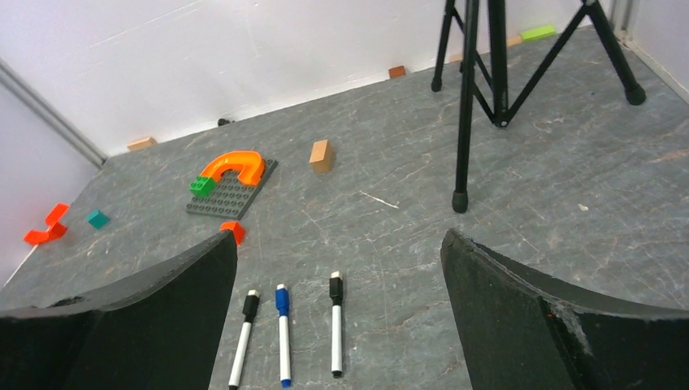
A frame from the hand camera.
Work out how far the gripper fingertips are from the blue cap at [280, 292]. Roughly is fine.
11 inches
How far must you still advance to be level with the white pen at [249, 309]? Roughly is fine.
3 inches
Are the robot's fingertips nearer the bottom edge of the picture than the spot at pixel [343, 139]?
yes
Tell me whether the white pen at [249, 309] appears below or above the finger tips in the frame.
below
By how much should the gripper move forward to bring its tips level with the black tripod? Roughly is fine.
11 inches
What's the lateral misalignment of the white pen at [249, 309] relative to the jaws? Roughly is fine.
left 4 inches
